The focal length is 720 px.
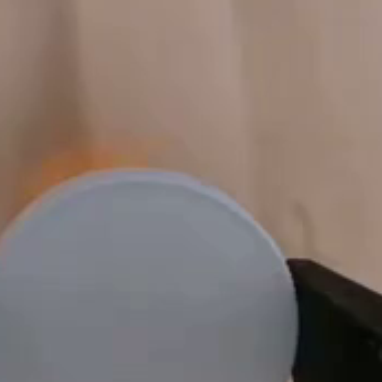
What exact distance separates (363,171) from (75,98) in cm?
7.8

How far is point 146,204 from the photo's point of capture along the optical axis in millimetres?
94

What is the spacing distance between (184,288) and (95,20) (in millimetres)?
103

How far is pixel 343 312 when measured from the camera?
91 millimetres

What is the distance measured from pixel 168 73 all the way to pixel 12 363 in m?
0.107

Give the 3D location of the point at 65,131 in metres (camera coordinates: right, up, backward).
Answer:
(-0.033, 0.015, -0.181)

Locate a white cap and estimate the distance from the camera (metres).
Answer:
(140, 323), 0.097 metres

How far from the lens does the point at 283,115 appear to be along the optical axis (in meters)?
0.193

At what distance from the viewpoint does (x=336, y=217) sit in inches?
7.81

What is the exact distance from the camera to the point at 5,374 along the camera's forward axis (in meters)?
0.094

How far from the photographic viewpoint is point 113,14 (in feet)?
0.594

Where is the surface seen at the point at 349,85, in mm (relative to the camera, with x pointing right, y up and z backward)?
(40, 28, -195)

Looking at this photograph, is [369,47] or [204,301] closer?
[204,301]

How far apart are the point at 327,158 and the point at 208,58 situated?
0.041m

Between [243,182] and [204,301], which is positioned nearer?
[204,301]

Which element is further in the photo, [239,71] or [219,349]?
[239,71]

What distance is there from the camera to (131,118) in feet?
0.606

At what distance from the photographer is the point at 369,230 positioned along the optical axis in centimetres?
20.0
